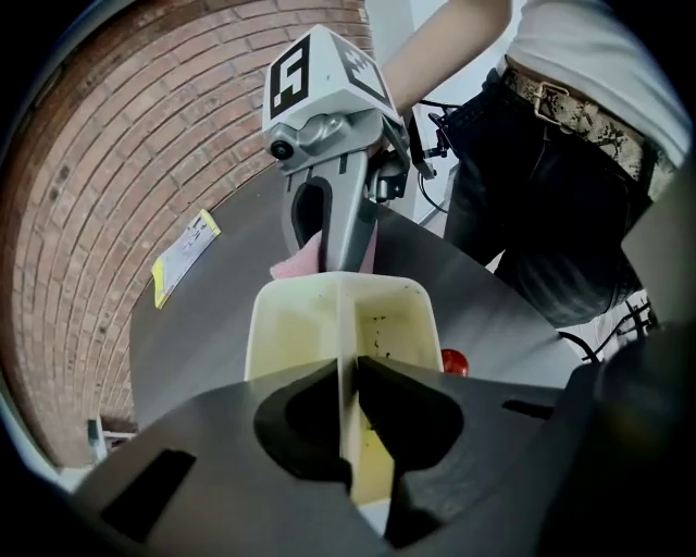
> Estimate the camera's range to the spot at (325, 239).
A: 0.235 m B: 0.114 m
B
> Judging from the image, how far is the spot at (423, 375) from the spot at (443, 178)?
A: 2.921 m B: 0.376 m C: 0.744 m D: 1.475 m
D
> the spot at (423, 375) or the spot at (252, 342) nearer to camera
A: the spot at (252, 342) B: the spot at (423, 375)
B
> In this photo, does the spot at (460, 301) lie less than 0.1 m from the point the shot was taken from?
A: No B: Yes
A
